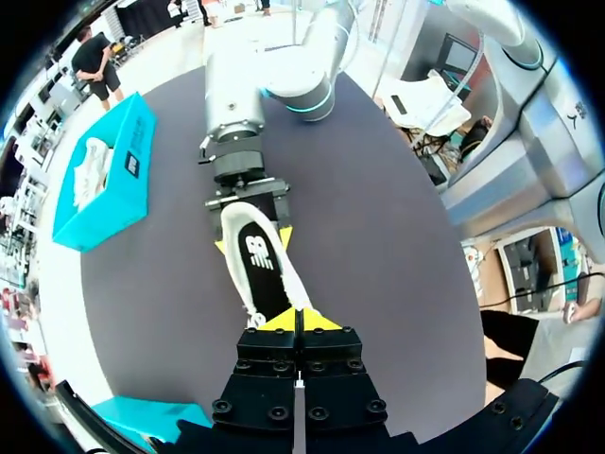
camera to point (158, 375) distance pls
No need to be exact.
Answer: approximately 25 cm
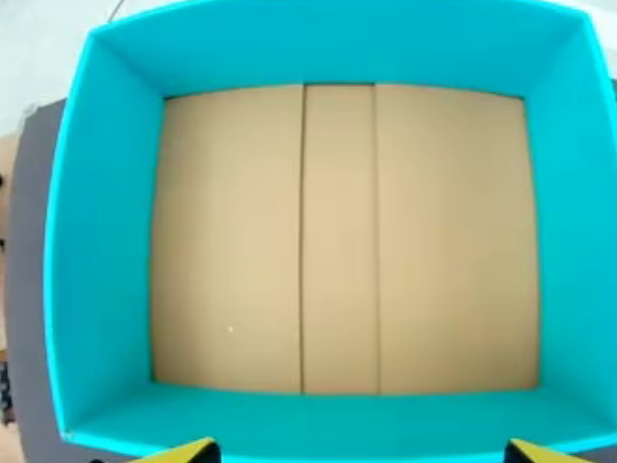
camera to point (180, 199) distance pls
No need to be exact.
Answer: approximately 36 cm
